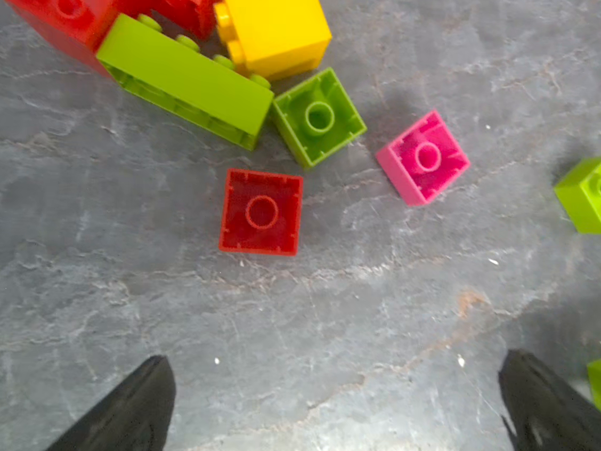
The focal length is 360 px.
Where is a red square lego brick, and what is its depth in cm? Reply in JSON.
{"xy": [264, 196], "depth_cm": 15.0}
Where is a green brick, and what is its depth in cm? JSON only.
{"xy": [161, 70], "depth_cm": 13.6}
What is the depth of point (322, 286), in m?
0.17
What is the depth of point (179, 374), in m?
0.16
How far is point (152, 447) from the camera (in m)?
0.09
